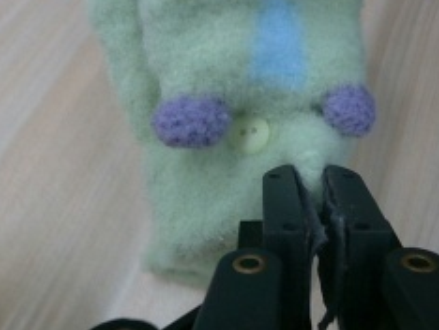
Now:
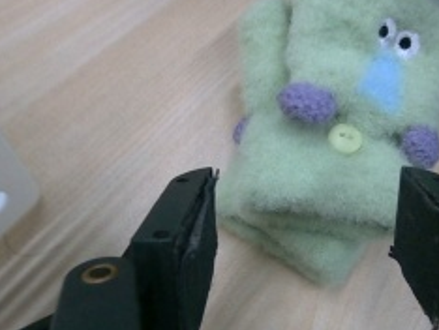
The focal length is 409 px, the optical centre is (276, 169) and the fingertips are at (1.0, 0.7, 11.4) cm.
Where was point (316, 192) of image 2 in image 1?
[240, 217]
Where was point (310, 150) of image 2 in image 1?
[215, 169]
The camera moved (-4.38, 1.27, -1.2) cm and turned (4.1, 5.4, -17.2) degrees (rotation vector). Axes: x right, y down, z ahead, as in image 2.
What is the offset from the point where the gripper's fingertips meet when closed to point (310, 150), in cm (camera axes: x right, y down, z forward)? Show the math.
Match in image 1: (215, 169)
Lens distortion: small
Corrected for the turn = (215, 169) rotated by (-4.1, -5.4, 17.2) degrees = (174, 174)
Shift in x = 174 - 310 = -136 px
Pixels from centre = 174 - 276 = -102 px
Depth = (focal length · move right - pixels from centre · move ahead) / shift = (409 · (-4.38) - (-102) · (-1.2)) / (-136) = (-1791.42 - 122.4) / (-136) = -1913.82 / (-136) = 14.1 cm
Right of the camera = (x - centre x) · depth / focal length = (310 - 276) · 14.1 / 409 = 1.2 cm
Down from the camera = (y - centre y) · depth / focal length = (150 - 169) · 14.1 / 409 = -0.7 cm
From the fingertips = (right, down, depth) - fingertips = (1.2, -0.7, 14.1) - (1.0, 0.7, 11.4) = (0.2, -1.4, 2.7) cm
Is that point where the fingertips would close? no
